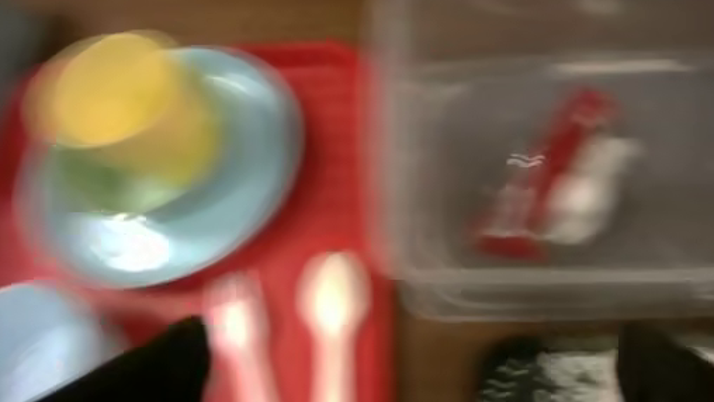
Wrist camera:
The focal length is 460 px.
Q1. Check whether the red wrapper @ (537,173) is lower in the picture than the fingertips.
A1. no

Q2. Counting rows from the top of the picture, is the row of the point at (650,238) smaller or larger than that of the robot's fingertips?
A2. smaller

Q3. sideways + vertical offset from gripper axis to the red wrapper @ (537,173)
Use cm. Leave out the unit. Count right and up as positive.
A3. (+7.5, -4.6)

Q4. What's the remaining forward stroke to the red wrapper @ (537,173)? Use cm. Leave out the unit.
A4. 18.1

